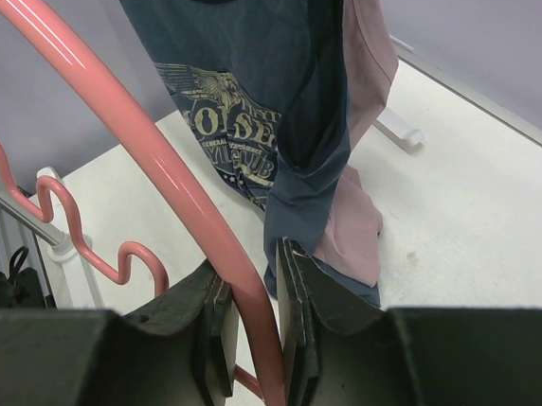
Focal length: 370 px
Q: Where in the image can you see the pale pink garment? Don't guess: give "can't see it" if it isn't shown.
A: (362, 94)
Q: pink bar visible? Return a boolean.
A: true
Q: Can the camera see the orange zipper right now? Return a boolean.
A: false
